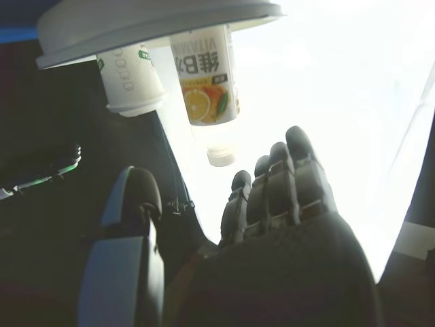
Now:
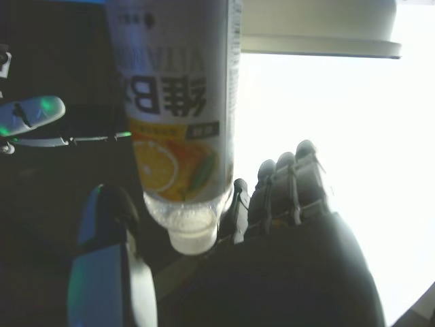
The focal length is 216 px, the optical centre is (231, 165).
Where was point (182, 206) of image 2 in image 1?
moved
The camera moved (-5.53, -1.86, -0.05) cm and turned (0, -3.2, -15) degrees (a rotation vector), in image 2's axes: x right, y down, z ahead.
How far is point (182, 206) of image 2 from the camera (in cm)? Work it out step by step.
In image 1: it moved, so can't triangulate
Depth by eye ≈ 11.8 cm
